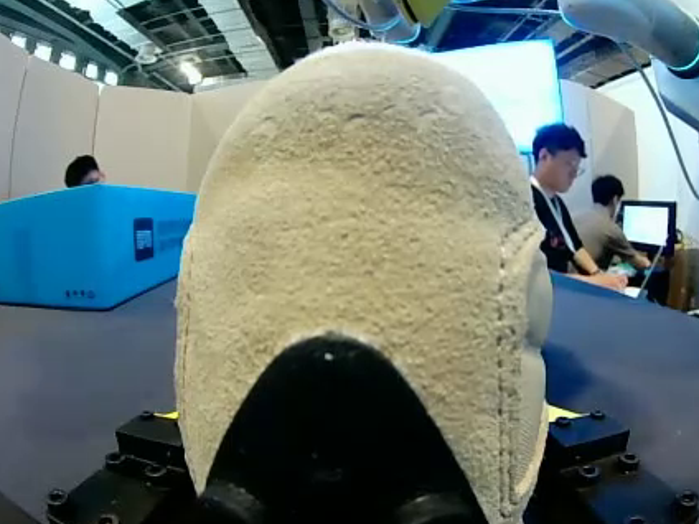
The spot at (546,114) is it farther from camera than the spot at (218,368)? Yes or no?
Yes.
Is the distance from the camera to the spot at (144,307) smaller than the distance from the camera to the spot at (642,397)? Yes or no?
No.
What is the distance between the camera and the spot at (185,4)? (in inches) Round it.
123 inches.
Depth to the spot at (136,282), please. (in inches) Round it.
15 inches.
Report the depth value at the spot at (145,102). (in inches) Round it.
86 inches.
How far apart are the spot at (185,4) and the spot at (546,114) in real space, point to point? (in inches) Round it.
170 inches.
